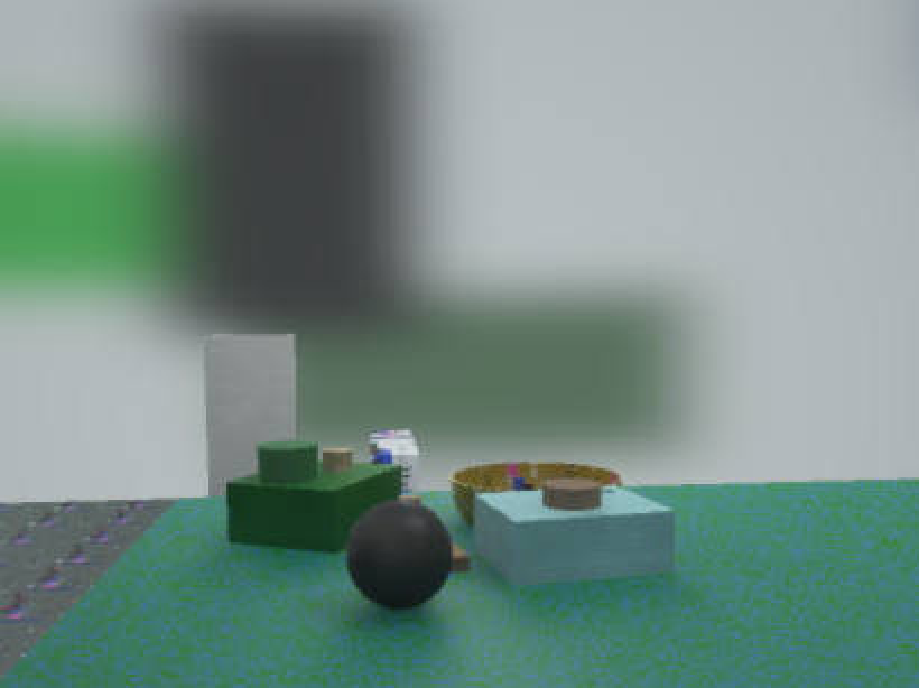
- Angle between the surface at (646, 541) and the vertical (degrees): 0 deg
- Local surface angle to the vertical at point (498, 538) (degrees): 0 deg
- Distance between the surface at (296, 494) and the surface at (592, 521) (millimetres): 231 millimeters
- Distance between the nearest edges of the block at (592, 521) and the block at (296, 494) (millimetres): 96 millimeters
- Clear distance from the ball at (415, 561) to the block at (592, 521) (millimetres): 52 millimeters
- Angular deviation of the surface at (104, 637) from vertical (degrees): 90 deg
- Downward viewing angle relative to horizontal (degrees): 2 deg
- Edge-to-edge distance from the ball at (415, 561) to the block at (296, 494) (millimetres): 108 millimeters
